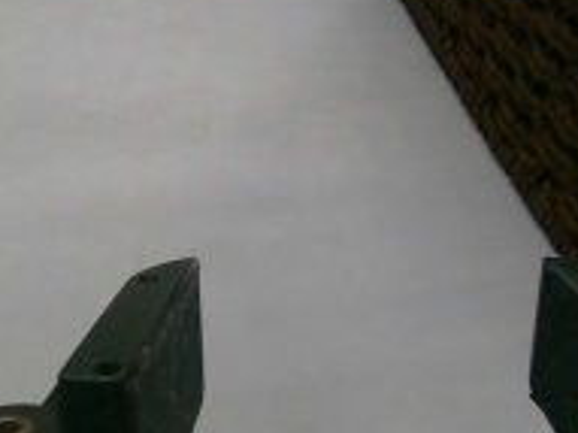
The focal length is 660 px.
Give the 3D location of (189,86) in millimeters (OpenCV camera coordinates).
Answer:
(-36, -46, 242)

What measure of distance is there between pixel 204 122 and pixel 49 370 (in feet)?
0.34

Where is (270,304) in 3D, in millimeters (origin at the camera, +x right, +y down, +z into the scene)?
(-5, 25, 184)

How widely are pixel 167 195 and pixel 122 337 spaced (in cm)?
13.1

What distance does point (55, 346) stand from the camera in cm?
16.7

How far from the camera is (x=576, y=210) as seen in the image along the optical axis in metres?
0.20

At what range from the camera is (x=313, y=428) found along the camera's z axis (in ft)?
0.53

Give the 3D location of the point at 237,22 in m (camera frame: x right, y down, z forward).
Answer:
(-0.021, -0.077, 0.272)

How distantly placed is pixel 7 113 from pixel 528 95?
17.1 centimetres

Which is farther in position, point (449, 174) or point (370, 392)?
point (449, 174)

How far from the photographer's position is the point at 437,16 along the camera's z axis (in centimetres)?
26.7

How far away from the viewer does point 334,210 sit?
8.27 inches

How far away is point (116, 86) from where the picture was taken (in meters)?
0.24

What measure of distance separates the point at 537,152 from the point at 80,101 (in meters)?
0.15

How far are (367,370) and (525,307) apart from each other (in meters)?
0.06

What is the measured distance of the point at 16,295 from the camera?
0.577 feet

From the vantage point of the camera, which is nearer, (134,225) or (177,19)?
(134,225)

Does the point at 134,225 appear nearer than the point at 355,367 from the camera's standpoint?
No

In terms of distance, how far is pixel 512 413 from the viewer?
0.556 ft

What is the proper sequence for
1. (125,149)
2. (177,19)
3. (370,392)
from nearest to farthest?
(370,392), (125,149), (177,19)

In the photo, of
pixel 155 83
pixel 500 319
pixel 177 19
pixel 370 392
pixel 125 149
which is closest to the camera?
pixel 370 392

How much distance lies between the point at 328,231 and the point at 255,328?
4.2cm

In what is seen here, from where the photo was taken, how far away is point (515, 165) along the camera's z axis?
225mm
